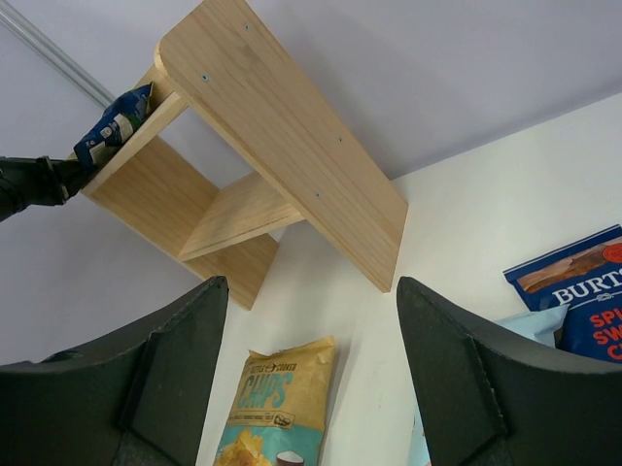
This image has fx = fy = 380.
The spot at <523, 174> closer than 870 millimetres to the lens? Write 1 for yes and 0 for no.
1
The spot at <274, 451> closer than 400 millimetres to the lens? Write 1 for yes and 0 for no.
0
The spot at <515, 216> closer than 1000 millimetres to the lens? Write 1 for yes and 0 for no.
1
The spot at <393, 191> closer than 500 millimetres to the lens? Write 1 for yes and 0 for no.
0
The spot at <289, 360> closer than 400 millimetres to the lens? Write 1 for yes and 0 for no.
0
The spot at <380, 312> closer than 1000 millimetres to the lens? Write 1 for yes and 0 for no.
1
